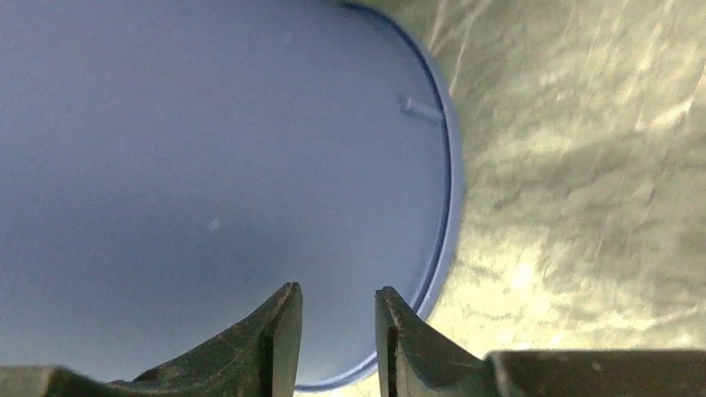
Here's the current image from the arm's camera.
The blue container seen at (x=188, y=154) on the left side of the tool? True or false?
True.

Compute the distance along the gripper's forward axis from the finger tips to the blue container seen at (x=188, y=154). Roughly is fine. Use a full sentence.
Along the gripper's pointing direction, the blue container seen at (x=188, y=154) lies ahead of the fingertips by 3 cm.

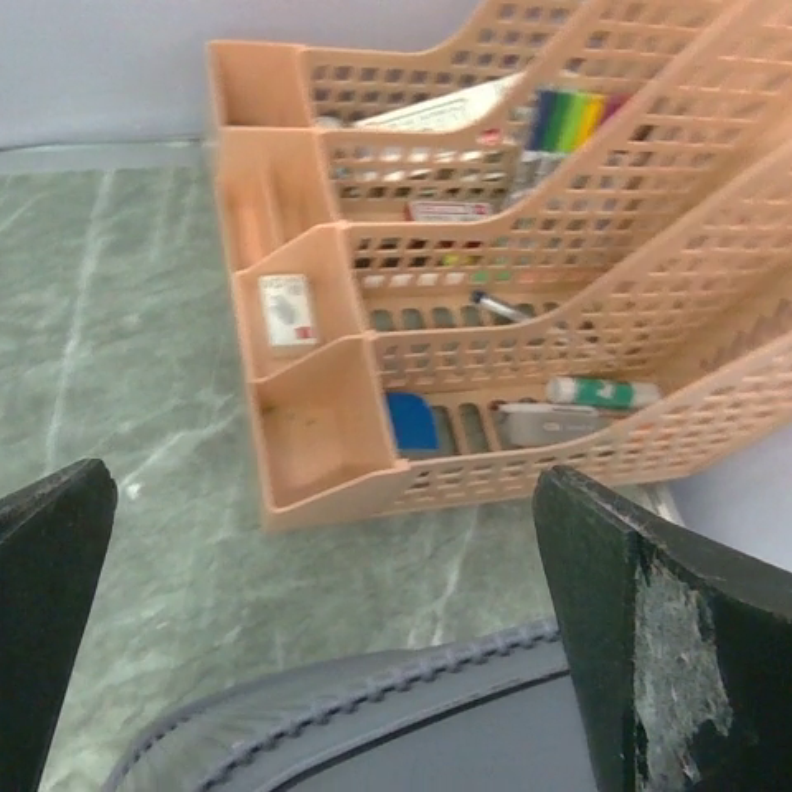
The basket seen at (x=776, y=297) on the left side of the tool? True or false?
False.

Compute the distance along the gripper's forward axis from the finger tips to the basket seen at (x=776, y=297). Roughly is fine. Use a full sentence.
Along the gripper's pointing direction, the basket seen at (x=776, y=297) lies ahead of the fingertips by 24 cm.

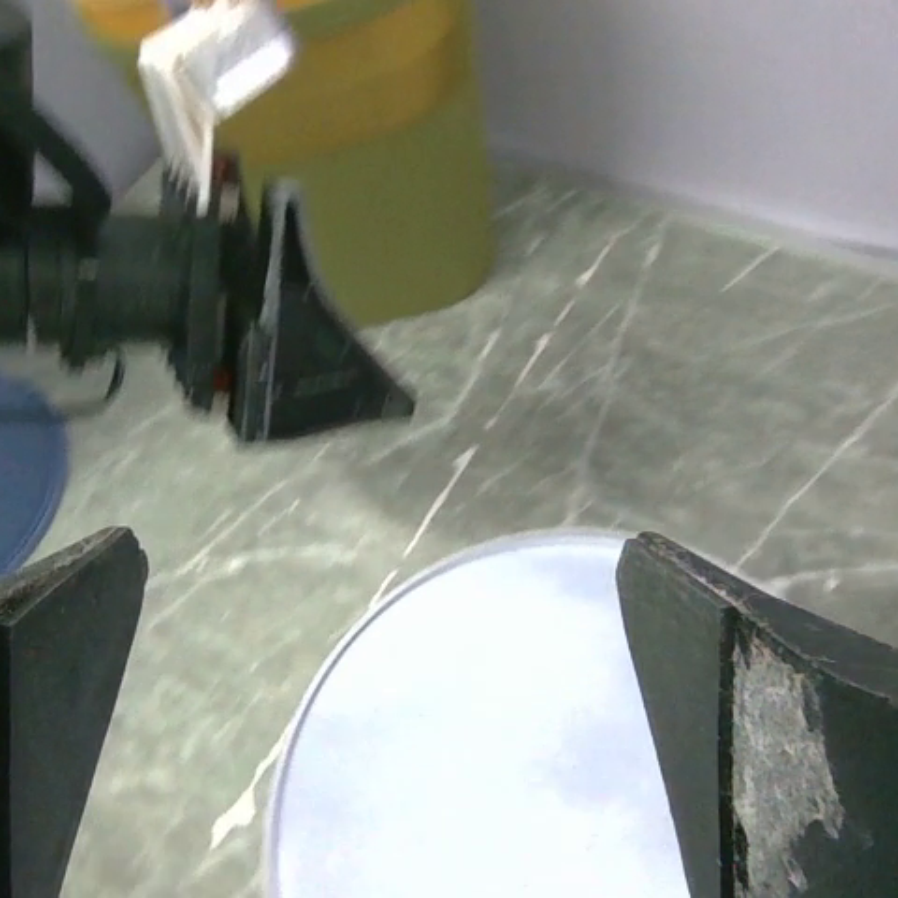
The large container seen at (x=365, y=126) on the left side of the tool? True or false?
True.

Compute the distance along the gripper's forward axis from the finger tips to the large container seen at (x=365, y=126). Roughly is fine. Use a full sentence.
Along the gripper's pointing direction, the large container seen at (x=365, y=126) lies ahead of the fingertips by 41 cm.

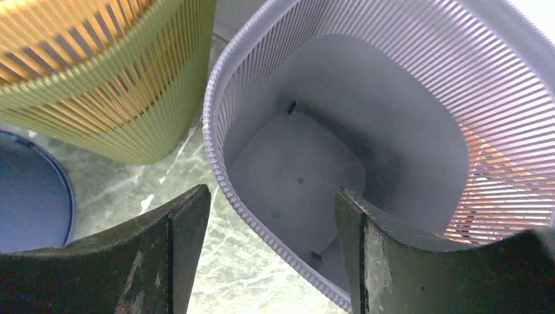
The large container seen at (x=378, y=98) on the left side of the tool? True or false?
False.

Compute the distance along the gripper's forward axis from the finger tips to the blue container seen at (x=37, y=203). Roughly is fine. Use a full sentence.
Along the gripper's pointing direction, the blue container seen at (x=37, y=203) lies ahead of the fingertips by 8 cm.

